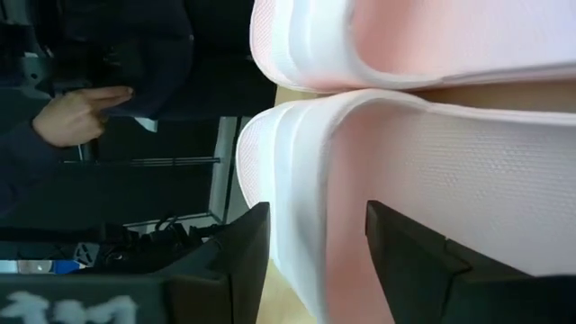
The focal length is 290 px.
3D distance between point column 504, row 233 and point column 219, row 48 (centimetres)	89.2
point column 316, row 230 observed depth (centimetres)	11.1
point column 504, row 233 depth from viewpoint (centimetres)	11.0
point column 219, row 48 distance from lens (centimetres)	86.7
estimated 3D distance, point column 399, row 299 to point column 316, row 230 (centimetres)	3.9
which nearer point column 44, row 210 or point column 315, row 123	point column 315, row 123
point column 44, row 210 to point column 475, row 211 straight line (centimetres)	280.6
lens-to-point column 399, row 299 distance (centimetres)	8.1
